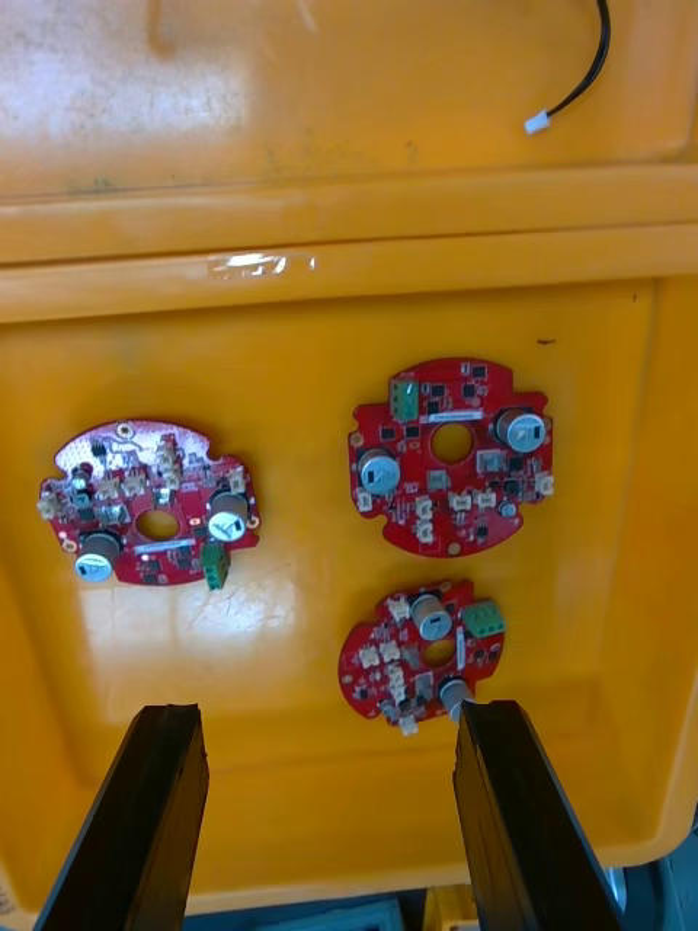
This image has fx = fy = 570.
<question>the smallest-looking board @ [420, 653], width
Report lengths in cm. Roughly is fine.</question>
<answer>9 cm</answer>
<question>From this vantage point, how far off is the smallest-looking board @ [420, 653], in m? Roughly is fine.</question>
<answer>0.30 m</answer>
